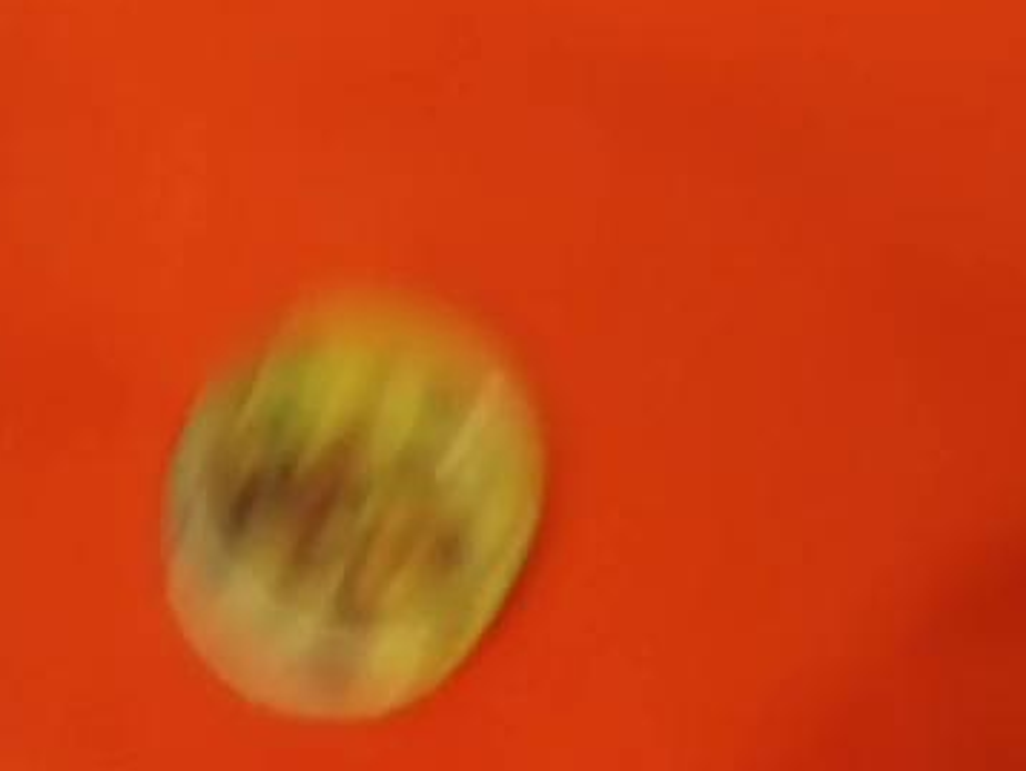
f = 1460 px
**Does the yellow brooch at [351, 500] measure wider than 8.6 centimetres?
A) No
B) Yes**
A

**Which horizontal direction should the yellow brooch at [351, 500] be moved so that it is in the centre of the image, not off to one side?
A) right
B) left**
A

